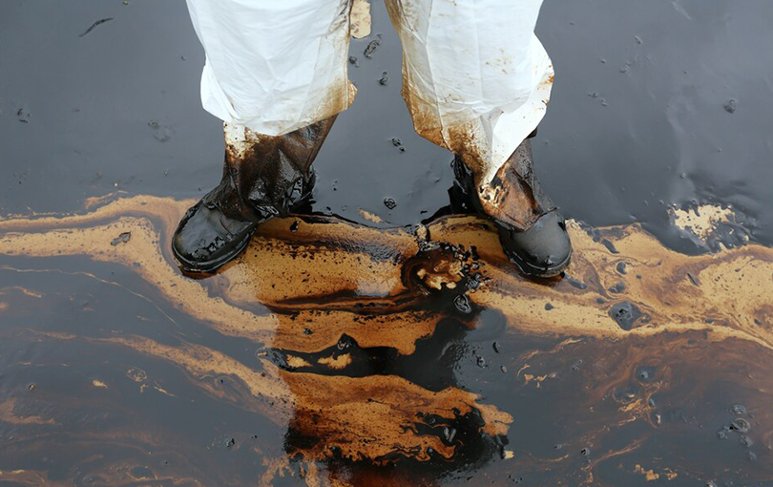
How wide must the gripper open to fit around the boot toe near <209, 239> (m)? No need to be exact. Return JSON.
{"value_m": 0.11}
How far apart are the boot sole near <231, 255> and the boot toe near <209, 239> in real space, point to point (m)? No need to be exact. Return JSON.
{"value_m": 0.04}
